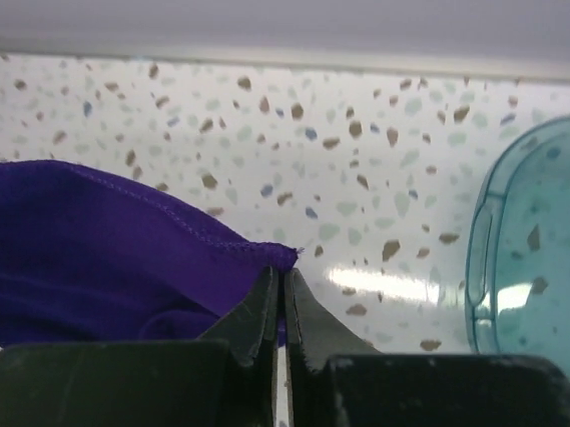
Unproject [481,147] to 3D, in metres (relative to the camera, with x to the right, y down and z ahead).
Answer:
(0.203, -0.068, 0.408)

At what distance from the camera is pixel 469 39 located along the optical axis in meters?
0.423

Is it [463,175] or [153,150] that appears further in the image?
[153,150]

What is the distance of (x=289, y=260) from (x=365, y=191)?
293mm

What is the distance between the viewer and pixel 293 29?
0.461m

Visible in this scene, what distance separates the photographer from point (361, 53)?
45.9cm

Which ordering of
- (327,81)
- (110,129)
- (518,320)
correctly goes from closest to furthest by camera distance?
(518,320), (327,81), (110,129)

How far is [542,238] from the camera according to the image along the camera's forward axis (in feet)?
1.237

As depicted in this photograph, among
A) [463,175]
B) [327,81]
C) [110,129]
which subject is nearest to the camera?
[463,175]

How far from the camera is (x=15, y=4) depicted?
51.8 centimetres

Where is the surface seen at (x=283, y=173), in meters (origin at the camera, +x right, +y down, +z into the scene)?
(-0.001, -0.045, 0.447)

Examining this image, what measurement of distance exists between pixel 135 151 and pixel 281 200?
0.658 ft

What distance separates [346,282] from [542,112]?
26.6cm

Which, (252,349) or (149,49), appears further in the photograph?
(149,49)

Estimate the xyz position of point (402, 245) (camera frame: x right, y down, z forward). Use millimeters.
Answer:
(120, 33, 403)

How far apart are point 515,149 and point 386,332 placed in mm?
204

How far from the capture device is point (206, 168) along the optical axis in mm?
468

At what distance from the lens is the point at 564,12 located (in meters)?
0.367

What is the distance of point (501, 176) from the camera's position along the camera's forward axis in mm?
320

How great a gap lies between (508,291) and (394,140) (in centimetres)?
19.0

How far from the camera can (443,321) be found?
37.9cm

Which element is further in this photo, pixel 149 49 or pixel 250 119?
pixel 149 49

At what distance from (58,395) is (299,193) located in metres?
0.410
